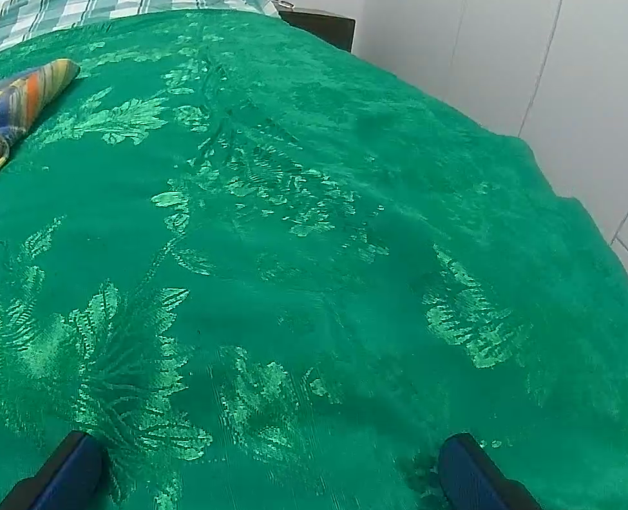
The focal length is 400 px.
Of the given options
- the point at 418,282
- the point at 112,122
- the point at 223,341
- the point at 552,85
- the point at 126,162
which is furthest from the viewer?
the point at 552,85

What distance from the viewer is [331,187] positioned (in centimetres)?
17.2

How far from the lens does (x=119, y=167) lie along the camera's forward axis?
0.573 feet

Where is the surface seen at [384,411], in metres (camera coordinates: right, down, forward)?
(0.020, 0.041, 0.100)

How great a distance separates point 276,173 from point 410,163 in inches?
3.01

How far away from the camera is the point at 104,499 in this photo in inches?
2.77

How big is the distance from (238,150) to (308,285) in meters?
0.097

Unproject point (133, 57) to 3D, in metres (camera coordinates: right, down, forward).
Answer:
(-0.177, -0.215, 0.348)

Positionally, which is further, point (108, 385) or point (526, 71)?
point (526, 71)

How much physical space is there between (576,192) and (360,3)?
1.396m

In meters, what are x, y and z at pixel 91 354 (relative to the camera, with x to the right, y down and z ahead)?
(-0.063, 0.027, 0.097)

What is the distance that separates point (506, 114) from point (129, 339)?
1.079 meters

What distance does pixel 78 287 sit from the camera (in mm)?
116

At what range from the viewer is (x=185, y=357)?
10.3 cm

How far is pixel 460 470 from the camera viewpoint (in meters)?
0.081

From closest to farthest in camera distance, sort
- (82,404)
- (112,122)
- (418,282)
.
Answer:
(82,404) → (418,282) → (112,122)

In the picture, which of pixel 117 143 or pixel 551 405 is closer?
pixel 551 405

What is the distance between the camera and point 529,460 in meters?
0.095

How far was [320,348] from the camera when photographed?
11.0 cm

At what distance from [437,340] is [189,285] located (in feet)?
0.266

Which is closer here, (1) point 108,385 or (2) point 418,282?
(1) point 108,385

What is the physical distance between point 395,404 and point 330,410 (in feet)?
0.062

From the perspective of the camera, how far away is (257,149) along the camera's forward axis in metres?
0.194
